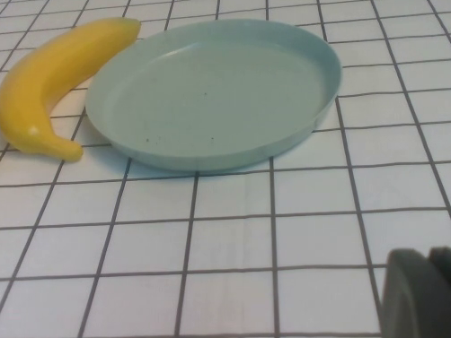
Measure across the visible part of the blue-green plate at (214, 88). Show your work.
True size ~ 18.1 cm
Edges: (91, 122), (341, 69)
Apparent size = sqrt((341 - 91)**2 + (122 - 69)**2) = 256 px
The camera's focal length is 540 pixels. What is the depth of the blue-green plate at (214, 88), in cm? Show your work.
Depth = focal length * true size / apparent size = 540 * 18.1 / 256 = 38.2 cm
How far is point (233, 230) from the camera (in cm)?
30.8
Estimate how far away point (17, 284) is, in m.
0.299
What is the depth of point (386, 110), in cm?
37.4
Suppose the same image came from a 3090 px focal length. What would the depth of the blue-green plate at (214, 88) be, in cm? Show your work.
Depth = focal length * true size / apparent size = 3090 * 18.1 / 256 = 218.5 cm
